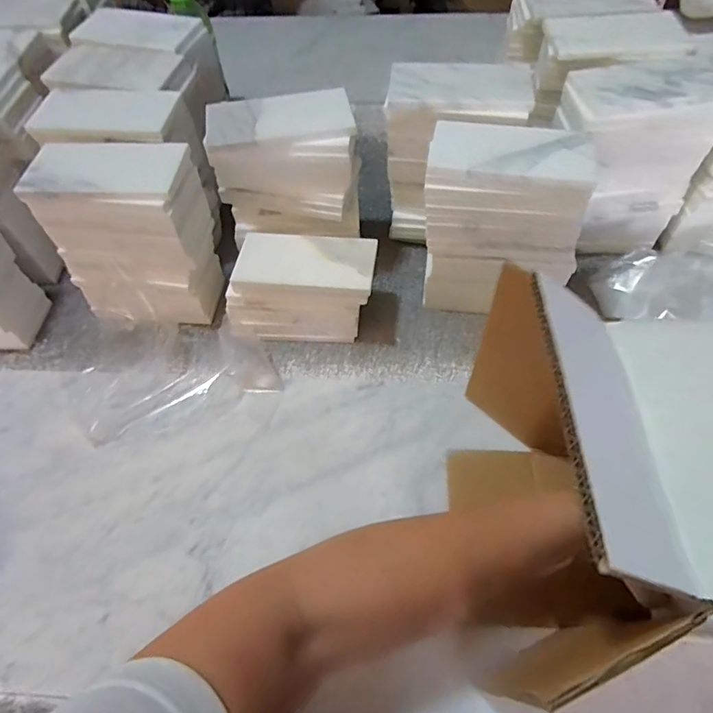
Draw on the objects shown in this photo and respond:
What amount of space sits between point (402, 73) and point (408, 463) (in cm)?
42.7

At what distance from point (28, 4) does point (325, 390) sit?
78.7cm

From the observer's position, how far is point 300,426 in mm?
522

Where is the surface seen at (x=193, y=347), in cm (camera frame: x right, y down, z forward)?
(-19.7, -1.1, 59.4)

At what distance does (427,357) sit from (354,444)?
0.459ft

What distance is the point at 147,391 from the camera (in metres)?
0.549

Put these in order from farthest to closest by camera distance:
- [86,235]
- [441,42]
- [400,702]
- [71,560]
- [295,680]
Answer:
[441,42] > [86,235] > [71,560] > [400,702] > [295,680]

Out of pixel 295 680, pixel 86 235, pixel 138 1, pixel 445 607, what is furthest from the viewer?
pixel 138 1

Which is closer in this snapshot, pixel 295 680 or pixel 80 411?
pixel 295 680

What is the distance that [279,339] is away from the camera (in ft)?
1.926

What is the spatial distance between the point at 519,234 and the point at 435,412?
8.00 inches

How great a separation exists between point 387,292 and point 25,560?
18.82 inches

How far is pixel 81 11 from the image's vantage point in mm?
720

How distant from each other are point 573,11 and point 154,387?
693 mm

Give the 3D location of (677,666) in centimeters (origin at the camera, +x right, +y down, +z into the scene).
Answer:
(25.7, 24.9, 39.3)

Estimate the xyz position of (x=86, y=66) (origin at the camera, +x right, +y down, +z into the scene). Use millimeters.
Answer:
(-328, -351, 594)

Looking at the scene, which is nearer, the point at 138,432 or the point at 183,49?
the point at 138,432

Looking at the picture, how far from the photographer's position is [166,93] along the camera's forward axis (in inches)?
22.74

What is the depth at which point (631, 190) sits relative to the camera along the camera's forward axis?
1.855 feet

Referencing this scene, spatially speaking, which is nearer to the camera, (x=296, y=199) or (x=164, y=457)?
(x=164, y=457)

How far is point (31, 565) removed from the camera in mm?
457

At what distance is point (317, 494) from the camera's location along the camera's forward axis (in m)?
0.482

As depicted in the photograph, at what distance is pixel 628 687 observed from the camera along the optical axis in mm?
389
